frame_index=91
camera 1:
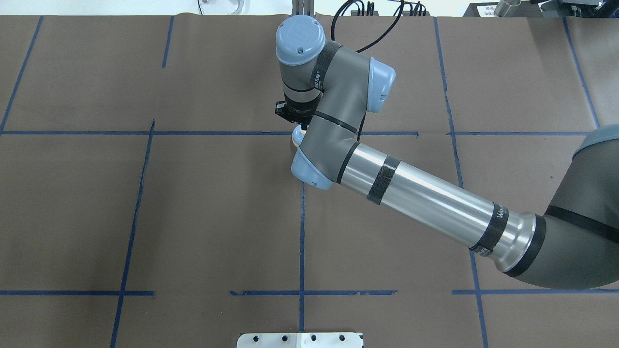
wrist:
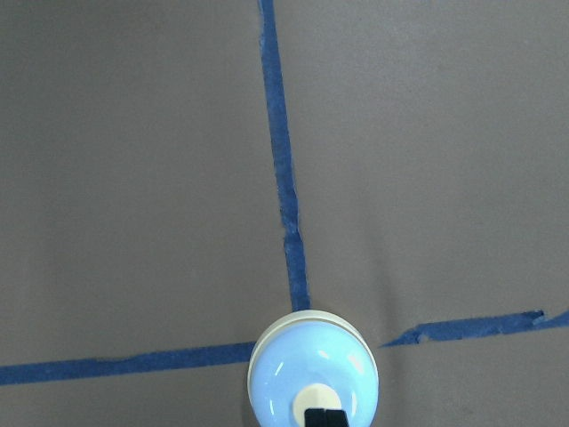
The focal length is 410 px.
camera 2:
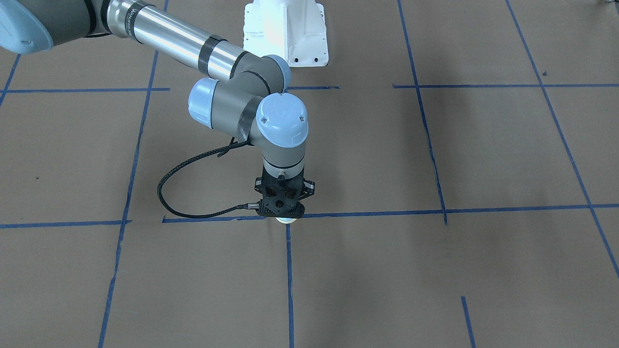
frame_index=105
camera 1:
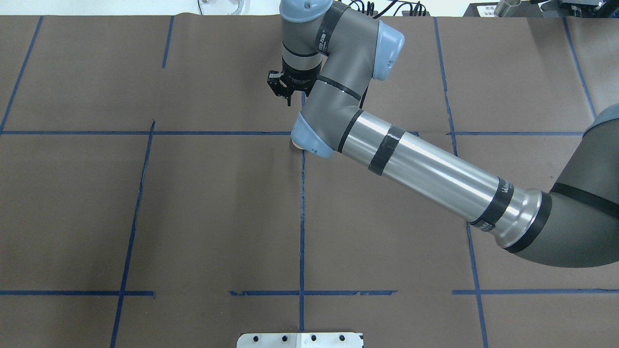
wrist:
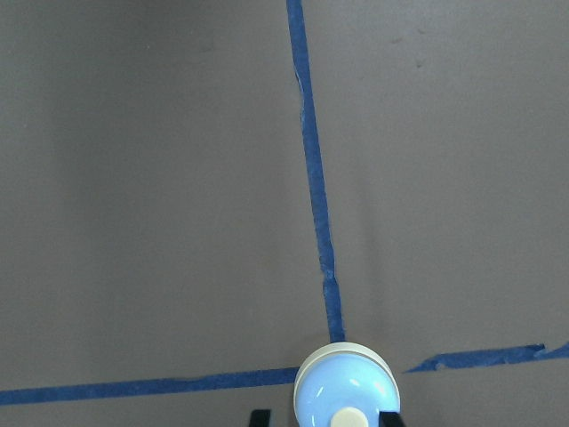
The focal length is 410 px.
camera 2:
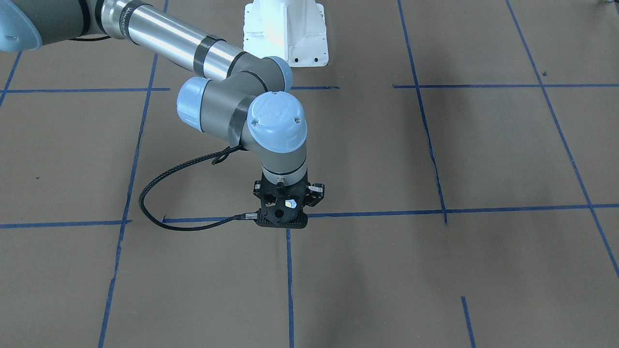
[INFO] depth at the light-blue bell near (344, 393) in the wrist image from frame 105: 8.8 inches
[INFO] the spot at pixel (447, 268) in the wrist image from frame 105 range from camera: 10.1 inches
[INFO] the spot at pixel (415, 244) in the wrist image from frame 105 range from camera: 10.2 inches
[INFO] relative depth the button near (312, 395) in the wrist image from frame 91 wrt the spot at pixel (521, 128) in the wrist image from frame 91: -1.8 inches
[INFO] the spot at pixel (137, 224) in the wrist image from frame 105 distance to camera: 10.8 inches
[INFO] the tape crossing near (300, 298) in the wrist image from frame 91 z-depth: 8.4 inches
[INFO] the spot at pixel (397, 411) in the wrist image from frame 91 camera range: 8.3 inches
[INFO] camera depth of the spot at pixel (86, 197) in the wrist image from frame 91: 8.6 inches
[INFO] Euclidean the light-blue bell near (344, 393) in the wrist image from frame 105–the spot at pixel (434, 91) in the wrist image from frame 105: 7.4 inches
